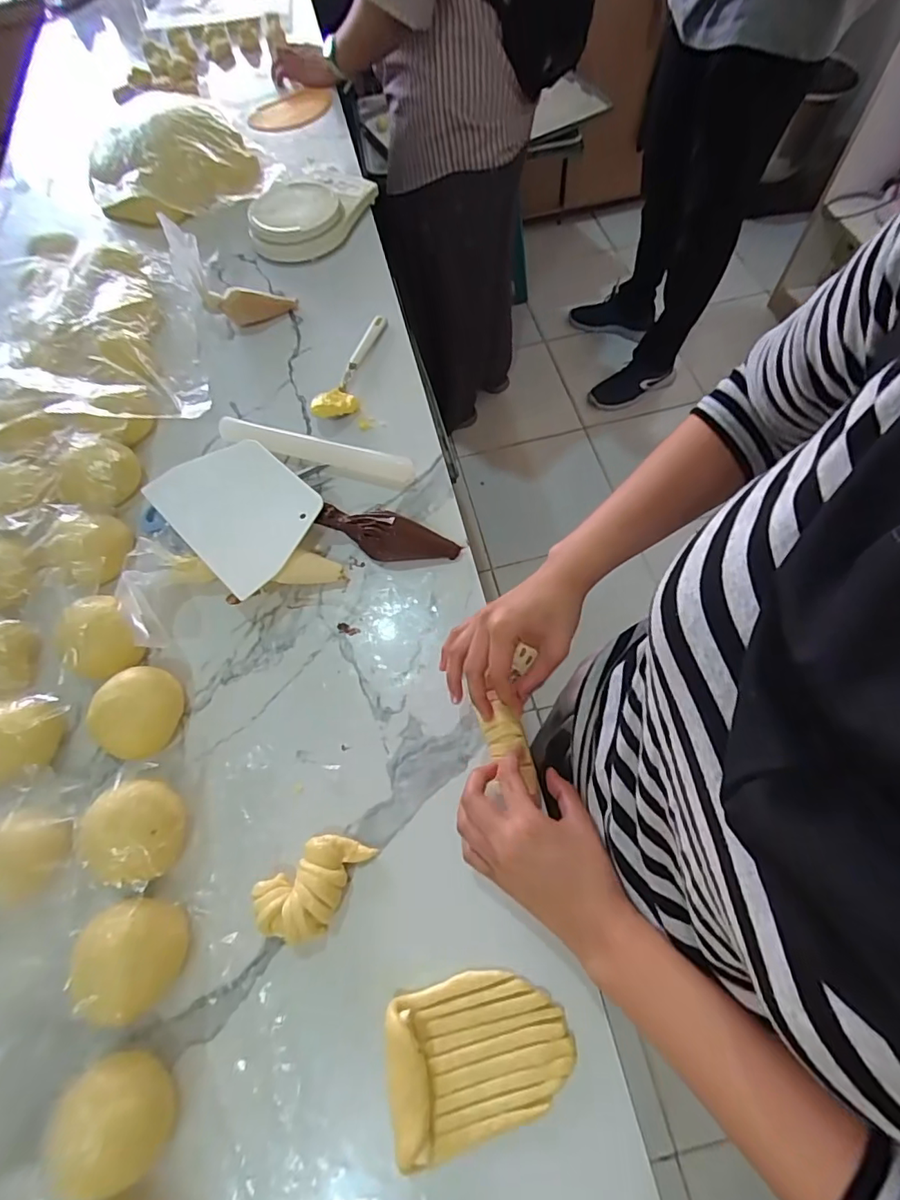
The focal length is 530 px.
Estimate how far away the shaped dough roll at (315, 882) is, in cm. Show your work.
Edges: (339, 834), (272, 938)
True size: about 9.1 cm
Apparent size = sqrt((339 - 272)^2 + (938 - 834)^2) = 124 px
Distance from the camera = focal length * true size / apparent size = 530 * 9.1 / 124 = 38.9 cm
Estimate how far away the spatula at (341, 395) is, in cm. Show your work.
Edges: (386, 320), (314, 416)
True size: about 14.2 cm
Apparent size = sqrt((386 - 314)^2 + (416 - 320)^2) = 120 px
Distance from the camera = focal length * true size / apparent size = 530 * 14.2 / 120 = 62.7 cm
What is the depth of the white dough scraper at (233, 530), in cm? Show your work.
Edges: (170, 469), (272, 580)
True size: about 14.9 cm
Apparent size = sqrt((272 - 170)^2 + (580 - 469)^2) = 151 px
Distance from the camera = focal length * true size / apparent size = 530 * 14.9 / 151 = 52.3 cm
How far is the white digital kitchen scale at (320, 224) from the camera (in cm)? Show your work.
Edges: (249, 205), (372, 205)
True size: about 17.8 cm
Apparent size = 372 - 249 = 123 px
Distance from the camera = focal length * true size / apparent size = 530 * 17.8 / 123 = 76.7 cm
